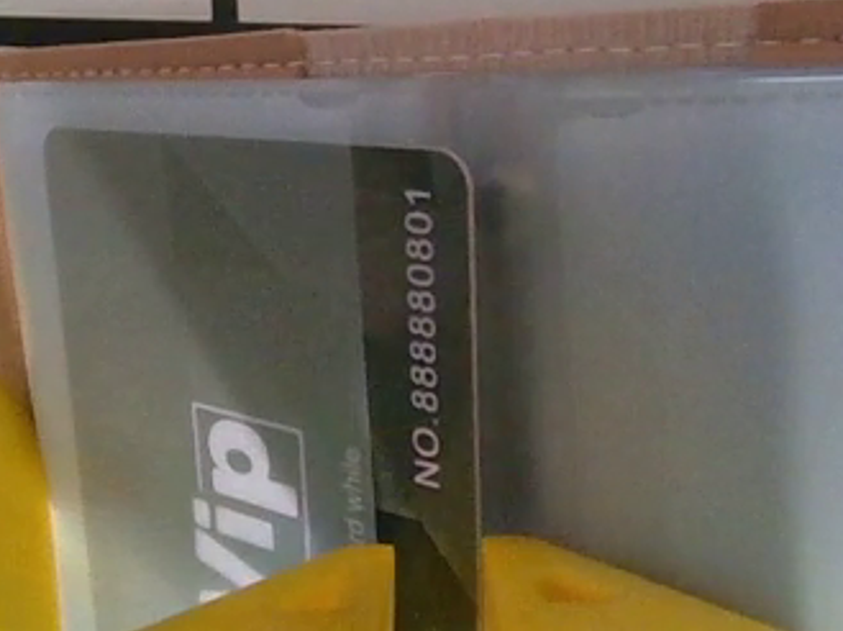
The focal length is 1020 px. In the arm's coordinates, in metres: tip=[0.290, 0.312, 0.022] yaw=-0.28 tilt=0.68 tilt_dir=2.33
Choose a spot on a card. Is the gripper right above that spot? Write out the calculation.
Card: at (249, 339)
Where the gripper would land: (450, 584)
Error right in the image ~ -0.023 m
Error up in the image ~ 0.022 m
Image right, in the arm's axes = (cos(yaw), sin(yaw)) = (cos(-0.28), sin(-0.28)) = (0.961, -0.276)
Image up, in the arm's axes = (-sin(yaw), cos(yaw)) = (0.276, 0.961)
Move = error right * image right + error up * image up = -0.023 * (0.961, -0.276) + 0.022 * (0.276, 0.961) = (-0.016, 0.027) m
Goal = tip + move = (0.290, 0.312) + (-0.016, 0.027) = (0.274, 0.339) m
Length of the move = sqrt((-0.016)**2 + 0.027**2) = 0.031 m
Lined up (within 0.02 m)? 0.031 >= 0.02, so no
